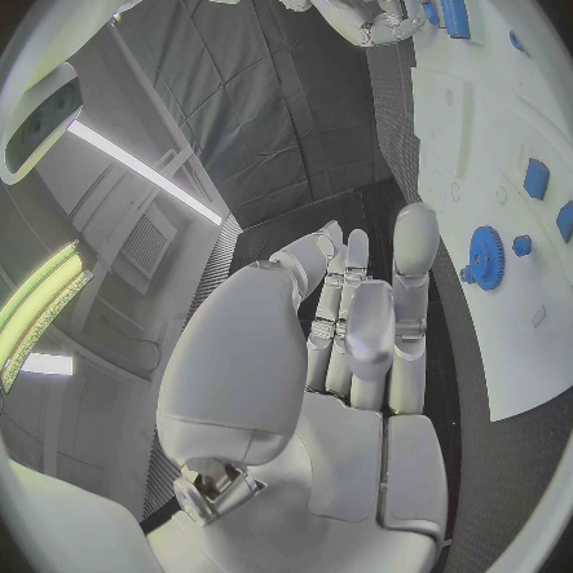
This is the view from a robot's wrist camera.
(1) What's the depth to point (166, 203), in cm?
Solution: approximately 154.9 centimeters
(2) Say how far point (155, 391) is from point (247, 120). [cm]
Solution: approximately 183.3 centimeters
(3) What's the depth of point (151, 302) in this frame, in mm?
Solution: approximately 1402 millimeters
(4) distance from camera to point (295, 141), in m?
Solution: approximately 0.998 meters
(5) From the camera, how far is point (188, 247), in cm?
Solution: approximately 172.6 centimeters
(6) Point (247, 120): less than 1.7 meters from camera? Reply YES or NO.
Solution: YES
